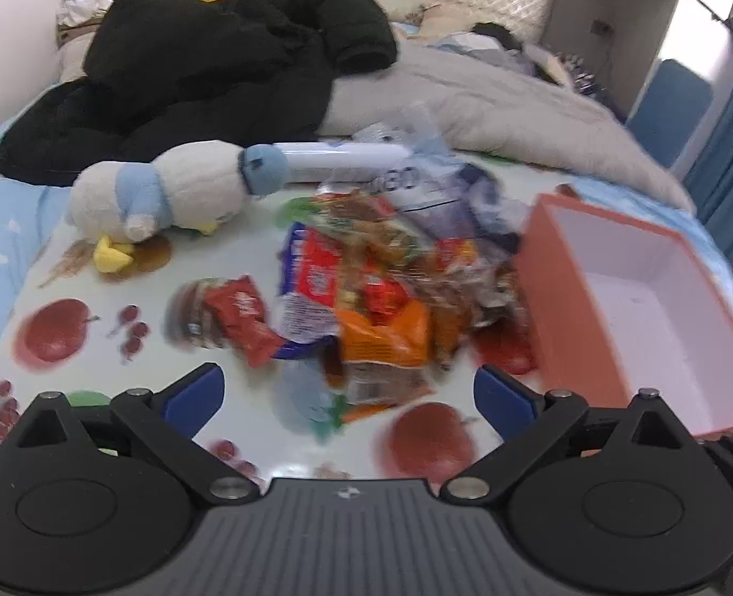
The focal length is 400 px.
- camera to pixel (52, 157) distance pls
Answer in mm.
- 464 mm
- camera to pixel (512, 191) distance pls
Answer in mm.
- 677 mm
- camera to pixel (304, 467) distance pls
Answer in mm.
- 318 mm
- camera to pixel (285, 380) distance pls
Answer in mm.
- 373 mm
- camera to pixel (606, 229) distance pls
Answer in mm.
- 505 mm
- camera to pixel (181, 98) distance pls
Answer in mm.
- 533 mm
